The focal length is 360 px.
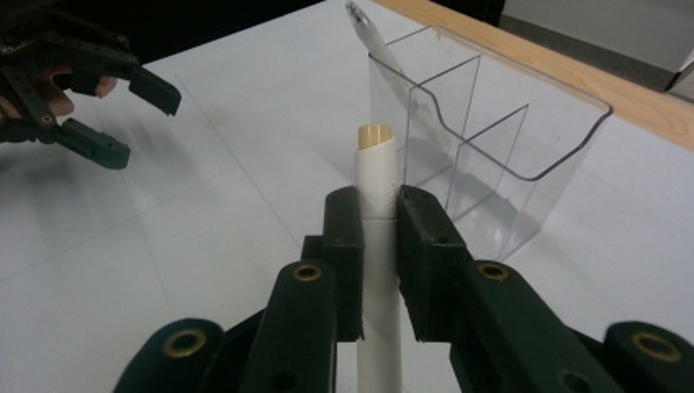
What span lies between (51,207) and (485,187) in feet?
1.11

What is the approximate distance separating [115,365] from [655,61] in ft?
5.84

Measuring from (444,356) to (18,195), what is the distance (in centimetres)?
36.9

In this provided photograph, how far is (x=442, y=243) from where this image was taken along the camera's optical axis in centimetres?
7.5

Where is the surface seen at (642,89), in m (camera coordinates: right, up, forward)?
(0.313, 0.114, 0.371)

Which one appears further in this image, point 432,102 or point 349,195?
point 432,102

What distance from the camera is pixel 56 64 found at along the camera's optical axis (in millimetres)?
260

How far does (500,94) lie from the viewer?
0.734 ft

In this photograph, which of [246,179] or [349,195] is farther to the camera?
[246,179]

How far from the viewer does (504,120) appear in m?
0.21

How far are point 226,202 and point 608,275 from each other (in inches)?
10.72

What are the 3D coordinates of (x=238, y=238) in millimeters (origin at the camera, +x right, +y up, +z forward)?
(-79, -30, 263)

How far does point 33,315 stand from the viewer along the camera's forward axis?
0.769ft

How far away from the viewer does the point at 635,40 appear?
131.0 centimetres

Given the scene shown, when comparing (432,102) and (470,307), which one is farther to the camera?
(432,102)

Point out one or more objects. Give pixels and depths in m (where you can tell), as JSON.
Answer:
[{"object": "clear box", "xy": [491, 123]}, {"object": "white pen", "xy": [377, 154], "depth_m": 0.089}]

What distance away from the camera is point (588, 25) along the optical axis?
4.624 ft

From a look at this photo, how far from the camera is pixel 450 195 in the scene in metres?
0.22
